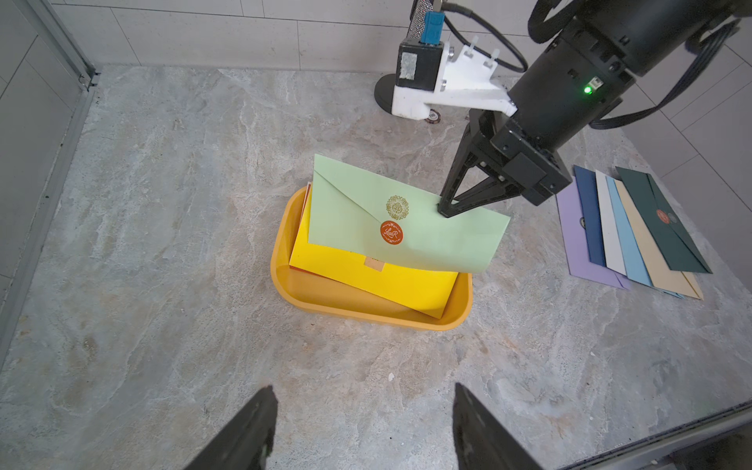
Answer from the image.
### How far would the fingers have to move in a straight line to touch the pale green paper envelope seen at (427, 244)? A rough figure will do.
9 inches

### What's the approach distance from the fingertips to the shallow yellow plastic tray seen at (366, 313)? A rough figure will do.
7 inches

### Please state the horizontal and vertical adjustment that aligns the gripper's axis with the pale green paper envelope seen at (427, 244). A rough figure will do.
right 3 inches / down 2 inches

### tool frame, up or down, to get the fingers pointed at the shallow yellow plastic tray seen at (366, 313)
down

